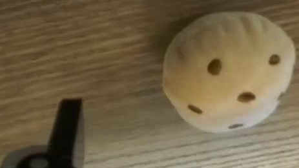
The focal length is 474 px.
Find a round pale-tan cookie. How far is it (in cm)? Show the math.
Location: (228, 71)
Edges: (162, 72), (293, 72)
Apparent size = 293 − 162 = 131 px
Physical size ≈ 4.9 cm
Distance from the camera = focal length × physical size / apparent size = 474 × 4.9 / 131 = 17.7 cm
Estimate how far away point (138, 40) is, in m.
0.199
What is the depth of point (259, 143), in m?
0.227
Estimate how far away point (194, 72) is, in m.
0.174
